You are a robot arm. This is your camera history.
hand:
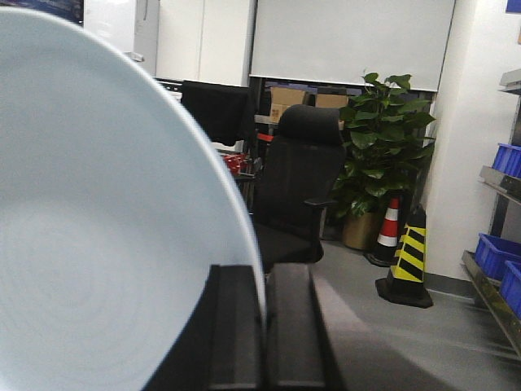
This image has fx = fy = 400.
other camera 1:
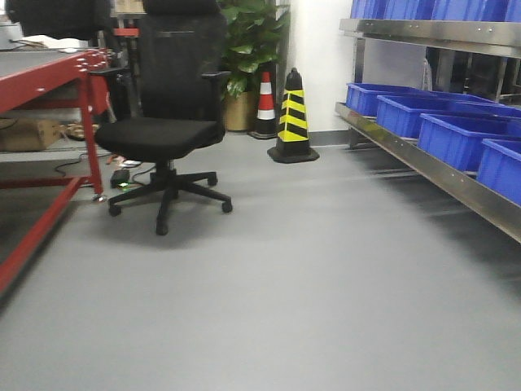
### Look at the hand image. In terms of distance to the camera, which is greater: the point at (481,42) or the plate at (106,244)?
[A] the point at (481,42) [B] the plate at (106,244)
[A] the point at (481,42)

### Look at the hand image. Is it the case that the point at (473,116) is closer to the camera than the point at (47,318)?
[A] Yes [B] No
[B] No

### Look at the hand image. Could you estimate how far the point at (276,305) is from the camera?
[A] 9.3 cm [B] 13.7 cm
[A] 9.3 cm

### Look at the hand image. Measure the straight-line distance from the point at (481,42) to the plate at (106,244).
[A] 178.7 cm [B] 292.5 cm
[B] 292.5 cm

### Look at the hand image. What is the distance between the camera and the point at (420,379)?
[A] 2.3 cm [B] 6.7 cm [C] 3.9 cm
[B] 6.7 cm

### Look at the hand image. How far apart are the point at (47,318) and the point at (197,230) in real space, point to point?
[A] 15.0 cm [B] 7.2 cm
[B] 7.2 cm

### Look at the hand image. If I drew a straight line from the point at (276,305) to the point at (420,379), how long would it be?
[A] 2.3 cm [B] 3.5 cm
[B] 3.5 cm

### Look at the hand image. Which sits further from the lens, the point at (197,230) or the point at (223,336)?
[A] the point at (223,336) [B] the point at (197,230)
[B] the point at (197,230)

